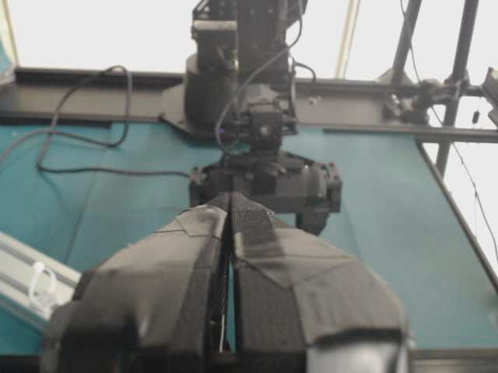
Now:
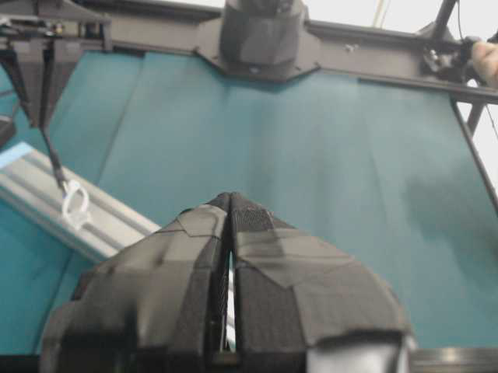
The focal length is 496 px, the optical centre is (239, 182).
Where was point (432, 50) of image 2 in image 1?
[393, 95]
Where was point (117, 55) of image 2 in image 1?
[84, 128]
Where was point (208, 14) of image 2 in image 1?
[171, 80]
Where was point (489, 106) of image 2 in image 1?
[456, 144]
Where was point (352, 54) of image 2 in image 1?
[316, 106]
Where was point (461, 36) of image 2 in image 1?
[419, 80]
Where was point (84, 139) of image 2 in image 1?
[52, 216]
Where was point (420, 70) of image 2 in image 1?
[383, 115]
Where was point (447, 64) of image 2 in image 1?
[409, 107]
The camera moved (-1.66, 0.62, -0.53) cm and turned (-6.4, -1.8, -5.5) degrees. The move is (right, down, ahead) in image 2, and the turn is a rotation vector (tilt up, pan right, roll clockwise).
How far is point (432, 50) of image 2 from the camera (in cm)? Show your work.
Same point in image 1: (393, 95)
Lens distortion: small
Without the rotation = (393, 95) rotated by (6.4, 1.8, 5.5) degrees = (425, 52)
Disparity in x = 425 − 432 = -7 px, too small to triangulate
Depth ≈ 90.9 cm
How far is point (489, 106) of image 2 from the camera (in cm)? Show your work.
Same point in image 1: (456, 144)
Lens distortion: small
Without the rotation = (456, 144) rotated by (6.4, 1.8, 5.5) degrees = (483, 109)
Disparity in x = 483 − 489 = -6 px, too small to triangulate
Depth ≈ 79.3 cm
